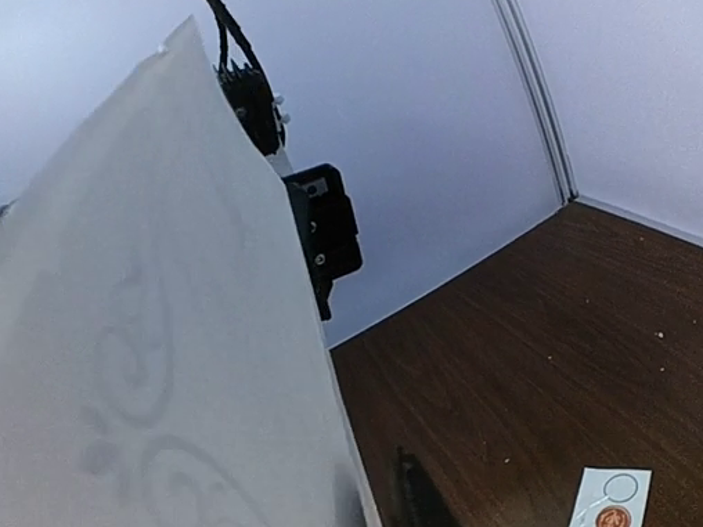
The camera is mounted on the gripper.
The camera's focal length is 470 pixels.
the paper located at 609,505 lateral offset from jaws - 24cm right
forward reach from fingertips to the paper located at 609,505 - 13cm
